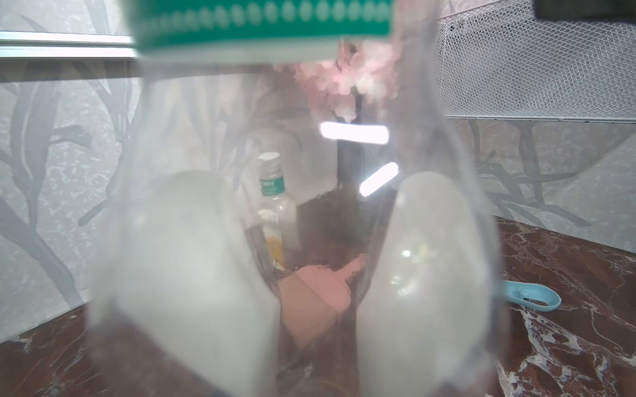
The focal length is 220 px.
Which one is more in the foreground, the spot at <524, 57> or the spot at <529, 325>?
It's the spot at <529, 325>.
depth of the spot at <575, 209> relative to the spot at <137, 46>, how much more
Close to 15.7 cm.
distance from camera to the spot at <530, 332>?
Roughly 28.2 cm.
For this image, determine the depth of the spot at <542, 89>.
About 42.3 cm.
